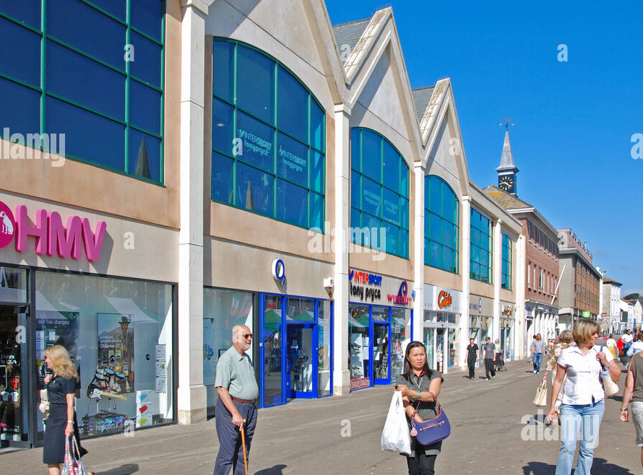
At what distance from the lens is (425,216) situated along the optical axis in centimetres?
2911

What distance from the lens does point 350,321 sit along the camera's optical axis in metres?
21.6

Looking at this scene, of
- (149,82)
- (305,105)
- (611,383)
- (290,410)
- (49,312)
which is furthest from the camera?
(305,105)

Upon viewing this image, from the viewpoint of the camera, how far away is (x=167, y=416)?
1378 cm

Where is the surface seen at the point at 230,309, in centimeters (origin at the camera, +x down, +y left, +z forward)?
(159, 202, 1610)

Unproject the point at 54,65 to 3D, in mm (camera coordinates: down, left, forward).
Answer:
(-2690, 4178, 11714)

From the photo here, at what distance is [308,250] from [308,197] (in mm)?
1457

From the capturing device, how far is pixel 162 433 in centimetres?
1269

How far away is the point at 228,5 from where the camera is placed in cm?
1622

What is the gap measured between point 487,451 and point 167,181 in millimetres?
7618

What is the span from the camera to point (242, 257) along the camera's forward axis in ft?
53.3

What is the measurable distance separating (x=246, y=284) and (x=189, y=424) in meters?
3.74

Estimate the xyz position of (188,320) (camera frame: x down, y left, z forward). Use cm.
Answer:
(159, 253, 1385)

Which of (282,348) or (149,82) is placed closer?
(149,82)

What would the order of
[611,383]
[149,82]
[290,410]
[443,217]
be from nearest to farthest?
1. [611,383]
2. [149,82]
3. [290,410]
4. [443,217]

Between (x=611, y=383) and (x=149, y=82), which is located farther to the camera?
(x=149, y=82)

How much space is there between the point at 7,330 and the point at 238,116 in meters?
7.43

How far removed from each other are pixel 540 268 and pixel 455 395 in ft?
131

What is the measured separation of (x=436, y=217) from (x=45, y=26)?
21185mm

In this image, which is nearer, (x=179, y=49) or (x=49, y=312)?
(x=49, y=312)

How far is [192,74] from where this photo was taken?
14.5m

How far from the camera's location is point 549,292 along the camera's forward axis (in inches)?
2424

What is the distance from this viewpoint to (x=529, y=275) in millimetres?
52460
